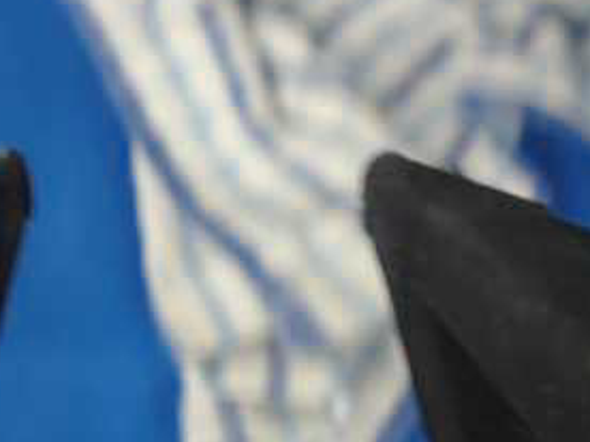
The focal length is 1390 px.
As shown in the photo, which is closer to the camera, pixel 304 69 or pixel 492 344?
pixel 492 344

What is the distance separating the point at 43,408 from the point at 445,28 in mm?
130

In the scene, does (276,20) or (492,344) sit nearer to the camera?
(492,344)

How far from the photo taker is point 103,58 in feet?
1.105

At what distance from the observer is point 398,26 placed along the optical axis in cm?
33.3

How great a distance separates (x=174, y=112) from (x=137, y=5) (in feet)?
0.095

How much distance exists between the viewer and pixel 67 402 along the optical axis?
0.316m

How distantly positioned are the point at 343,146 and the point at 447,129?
0.086ft

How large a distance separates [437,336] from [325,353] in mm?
180

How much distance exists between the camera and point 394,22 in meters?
0.333

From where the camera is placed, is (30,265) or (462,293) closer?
(462,293)

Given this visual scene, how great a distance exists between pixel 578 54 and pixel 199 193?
0.313ft

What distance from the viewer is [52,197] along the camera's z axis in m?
0.330

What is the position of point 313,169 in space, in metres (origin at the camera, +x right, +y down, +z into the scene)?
(0.004, -0.012, 0.323)

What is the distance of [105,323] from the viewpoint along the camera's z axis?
12.69 inches

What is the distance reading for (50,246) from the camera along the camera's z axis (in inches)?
12.84

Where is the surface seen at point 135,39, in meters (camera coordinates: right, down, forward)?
(-0.039, -0.044, 0.333)

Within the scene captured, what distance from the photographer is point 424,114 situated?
33.1cm

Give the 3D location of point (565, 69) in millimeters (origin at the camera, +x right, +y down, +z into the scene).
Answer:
(63, -36, 328)

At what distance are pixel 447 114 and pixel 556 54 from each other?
0.094 ft

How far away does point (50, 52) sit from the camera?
0.341 meters
